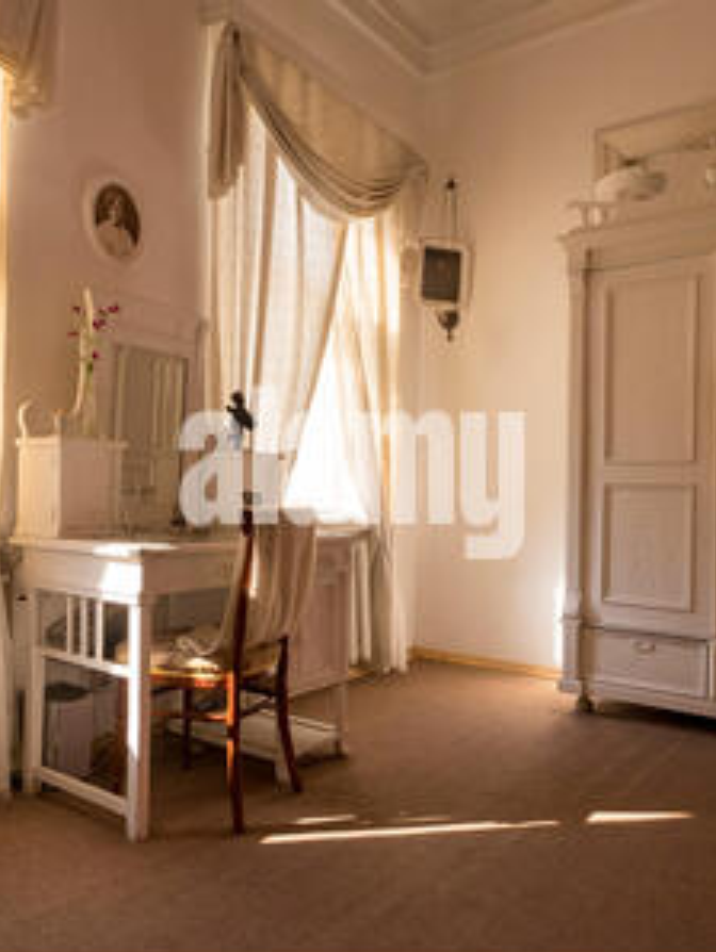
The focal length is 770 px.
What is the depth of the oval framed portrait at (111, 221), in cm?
291.0
